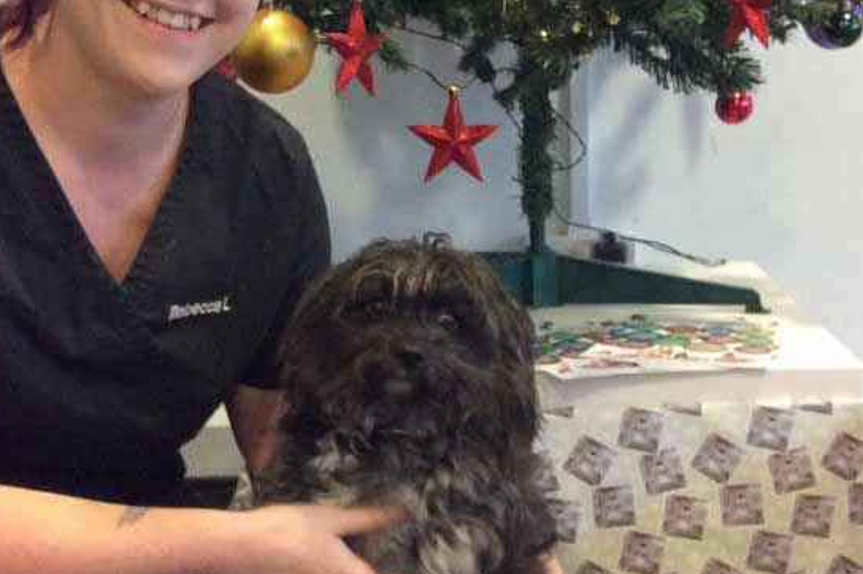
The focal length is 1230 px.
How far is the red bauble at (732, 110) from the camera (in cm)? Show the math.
Edge pixels: (714, 107), (754, 107)
True size ≈ 6.0 cm
Apparent size = 754 - 714 = 40 px
Distance = focal length × true size / apparent size = 1230 × 6.0 / 40 = 184.5 cm
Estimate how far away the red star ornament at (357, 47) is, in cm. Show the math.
Edge pixels: (353, 1), (350, 84)
True size ≈ 10.7 cm
Apparent size = √((353 - 350)² + (84 - 1)²) = 83 px
Distance = focal length × true size / apparent size = 1230 × 10.7 / 83 = 158.6 cm
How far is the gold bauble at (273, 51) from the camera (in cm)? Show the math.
Edge pixels: (299, 17), (254, 90)
True size ≈ 10.7 cm
Apparent size = √((299 - 254)² + (90 - 17)²) = 86 px
Distance = focal length × true size / apparent size = 1230 × 10.7 / 86 = 153.0 cm
